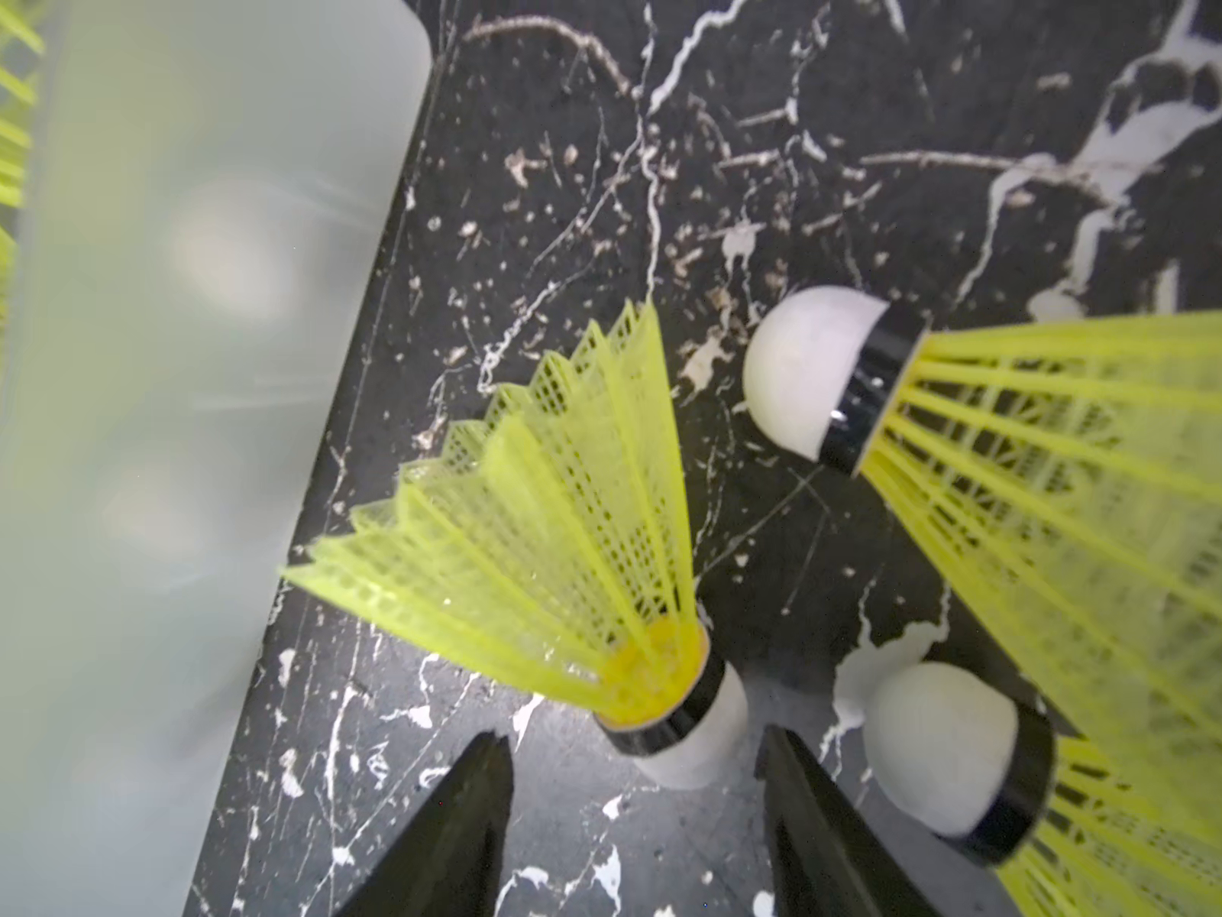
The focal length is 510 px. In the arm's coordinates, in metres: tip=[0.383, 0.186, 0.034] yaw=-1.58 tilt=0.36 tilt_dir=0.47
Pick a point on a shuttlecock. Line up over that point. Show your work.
Shuttlecock: at (1134, 475)
Spot straight below the gripper: (640, 758)
Gap right in the picture ~ 0.059 m
Gap up in the picture ~ 0.055 m
Picture right, in the arm's axes = (cos(yaw), sin(yaw)) = (cos(-1.58), sin(-1.58)) = (-0.009, -1.000)
Picture up, in the arm's axes = (-sin(yaw), cos(yaw)) = (1.000, -0.009)
Move = gap right * picture right + gap up * picture up = 0.059 * (-0.009, -1.000) + 0.055 * (1.000, -0.009) = (0.054, -0.059) m
Target = tip + move = (0.383, 0.186) + (0.054, -0.059) = (0.437, 0.127) m
Length of the move = sqrt(0.054**2 + (-0.059)**2) = 0.080 m
Lined up before moving (within 0.02 m)? 0.080 >= 0.02, so no
